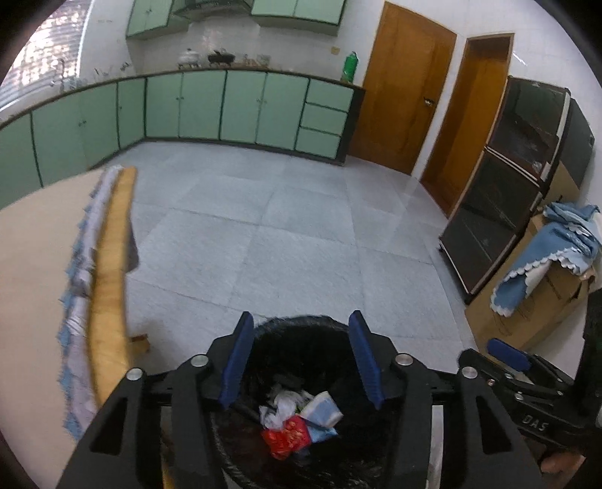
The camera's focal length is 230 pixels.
measured depth of the black bag at pixel (x=301, y=331)	40 cm
the spot at (x=190, y=179) z distance from camera	132 cm
viewer distance to the spot at (x=164, y=391)	6 cm
farther target (the red wrapper at pixel (x=288, y=438), the spot at (x=348, y=233))	the spot at (x=348, y=233)
est. distance the spot at (x=306, y=322) to the red wrapper at pixel (x=288, y=438)	28 cm
